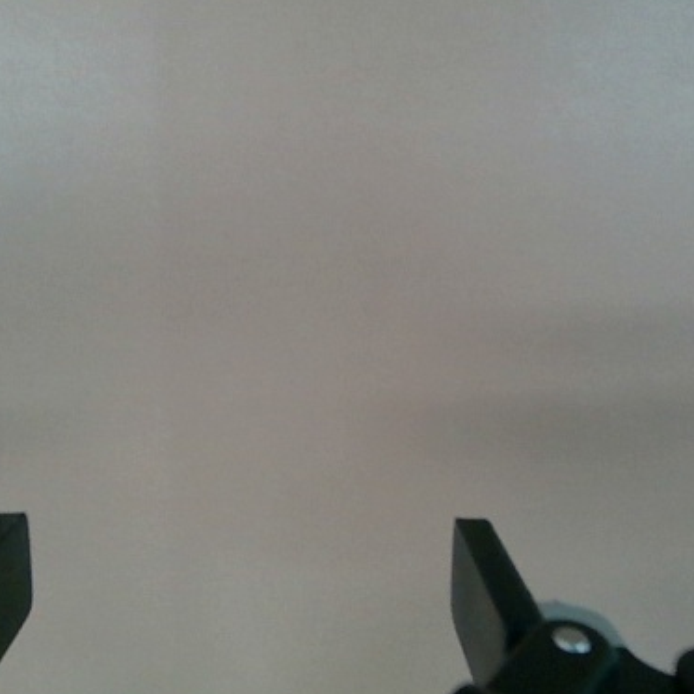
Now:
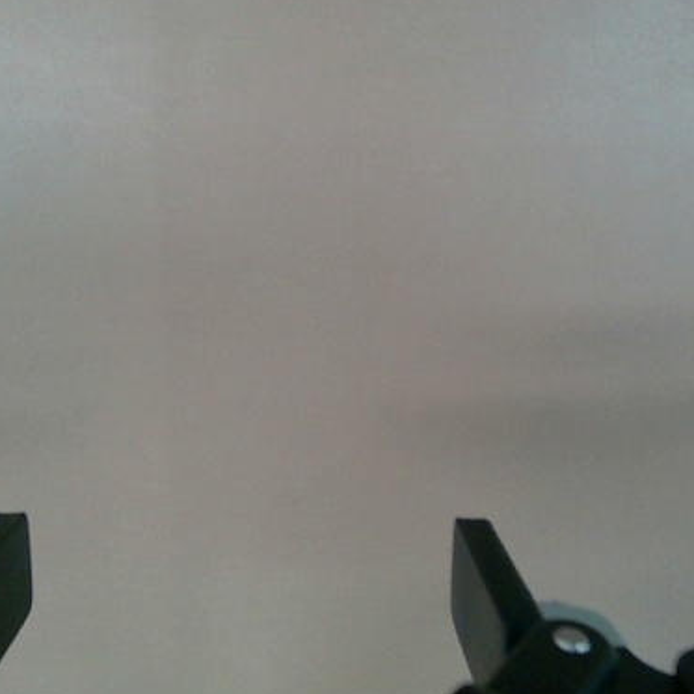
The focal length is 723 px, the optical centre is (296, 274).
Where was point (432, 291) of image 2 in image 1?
[434, 288]
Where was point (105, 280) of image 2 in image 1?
[106, 276]
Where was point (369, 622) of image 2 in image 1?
[370, 619]
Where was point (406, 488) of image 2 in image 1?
[408, 485]
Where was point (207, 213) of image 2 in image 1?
[209, 209]
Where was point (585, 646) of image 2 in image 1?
on the gripper
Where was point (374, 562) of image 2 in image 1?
[376, 560]
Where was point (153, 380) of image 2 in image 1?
[154, 377]
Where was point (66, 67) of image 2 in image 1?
[68, 63]
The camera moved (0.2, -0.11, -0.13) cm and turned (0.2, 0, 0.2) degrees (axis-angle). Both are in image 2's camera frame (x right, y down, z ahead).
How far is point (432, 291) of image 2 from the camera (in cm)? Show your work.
Match in image 1: (434, 288)
Lens distortion: small
With the camera's turn undone = (434, 288) rotated by (-0.2, 0, -0.2) degrees = (434, 290)
Shift in x = 434 - 432 = 2 px, too small to triangulate
Estimated depth ≈ 55.7 cm
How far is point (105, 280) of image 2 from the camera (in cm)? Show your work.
Match in image 1: (106, 276)
Lens distortion: small
With the camera's turn undone = (106, 276) rotated by (-0.2, 0, -0.2) degrees = (106, 279)
Shift in x = 106 - 105 = 1 px, too small to triangulate
Estimated depth ≈ 55.6 cm
